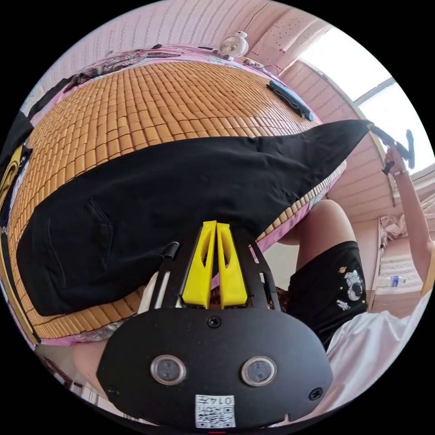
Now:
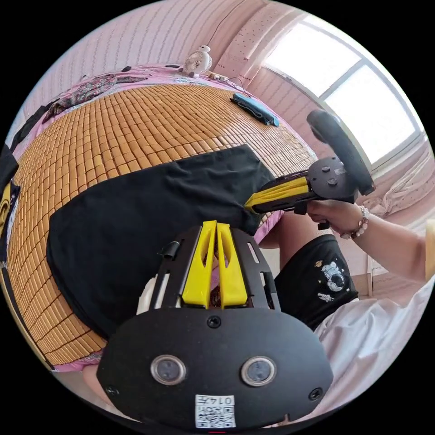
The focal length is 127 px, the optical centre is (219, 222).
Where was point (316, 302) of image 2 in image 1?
[334, 309]
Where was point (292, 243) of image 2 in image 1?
[316, 243]
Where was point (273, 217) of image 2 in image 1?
[303, 212]
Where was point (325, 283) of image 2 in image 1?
[345, 290]
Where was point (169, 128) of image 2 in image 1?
[203, 100]
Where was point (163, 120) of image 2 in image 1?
[198, 92]
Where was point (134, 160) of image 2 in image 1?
[163, 124]
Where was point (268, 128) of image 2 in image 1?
[303, 121]
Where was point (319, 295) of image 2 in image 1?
[338, 302]
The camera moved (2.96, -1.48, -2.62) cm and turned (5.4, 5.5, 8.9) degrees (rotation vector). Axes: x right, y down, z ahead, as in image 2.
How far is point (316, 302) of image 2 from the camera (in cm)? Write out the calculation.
Match in image 1: (334, 309)
Lens distortion: too large to triangulate
Depth by eye ~ 16.9 cm
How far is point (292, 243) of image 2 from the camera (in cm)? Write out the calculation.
Match in image 1: (316, 243)
Lens distortion: too large to triangulate
Depth by eye ~ 29.1 cm
